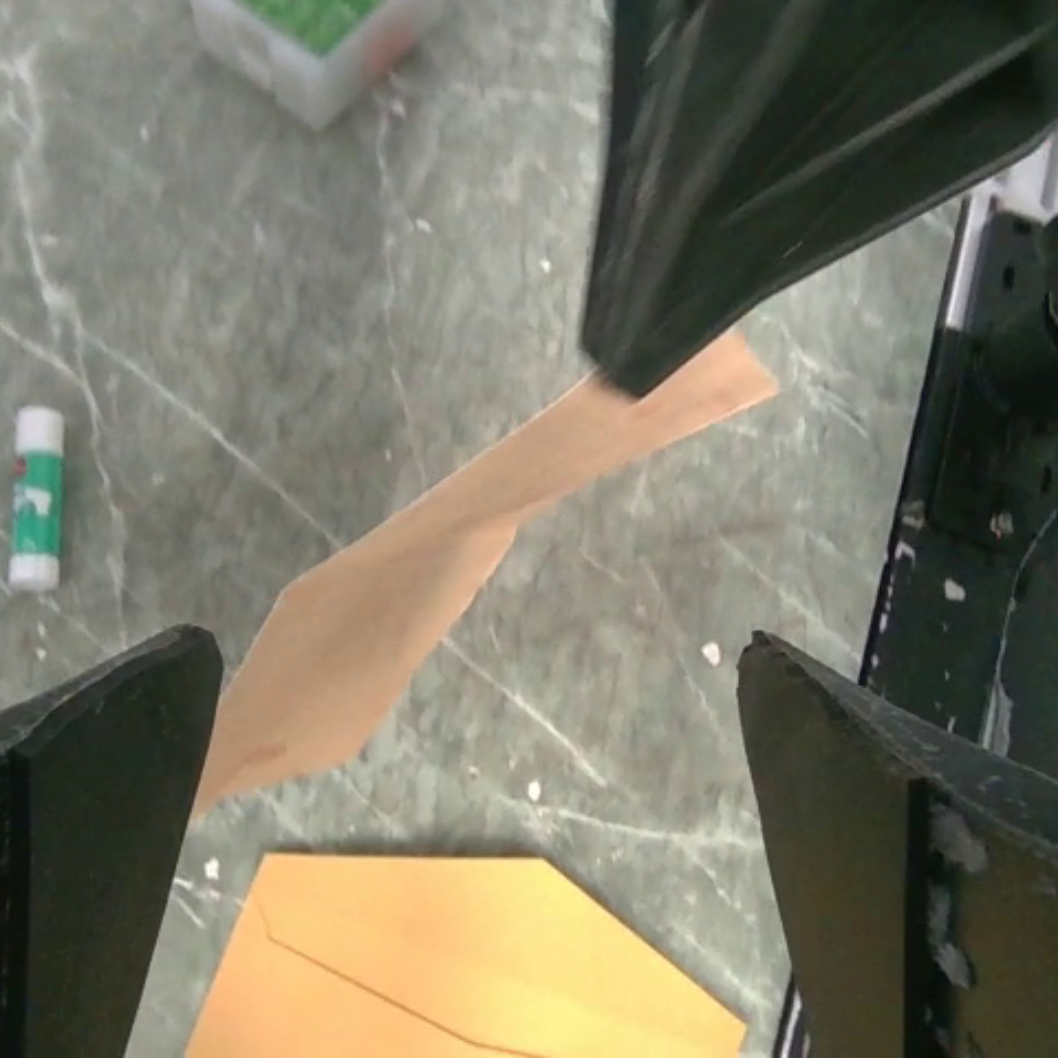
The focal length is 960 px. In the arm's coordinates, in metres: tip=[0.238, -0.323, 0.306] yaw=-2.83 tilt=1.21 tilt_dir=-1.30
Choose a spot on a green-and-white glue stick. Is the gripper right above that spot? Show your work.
Green-and-white glue stick: pixel (38, 419)
Spot straight below the gripper: (430, 780)
Gap right in the image ≈ -0.184 m
Gap up in the image ≈ 0.153 m
Image right, in the arm's axes = (cos(yaw), sin(yaw)) = (cos(-2.83), sin(-2.83)) = (-0.952, -0.307)
Image up, in the arm's axes = (-sin(yaw), cos(yaw)) = (0.307, -0.952)
Move = gap right × image right + gap up × image up = -0.184 × (-0.952, -0.307) + 0.153 × (0.307, -0.952) = (0.222, -0.089) m
Goal = tip + move = (0.238, -0.323) + (0.222, -0.089) = (0.460, -0.412) m
Distance to move = √(0.222² + (-0.089)²) = 0.239 m
Lined up (within 0.02 m)? 0.239 ≥ 0.02, so no
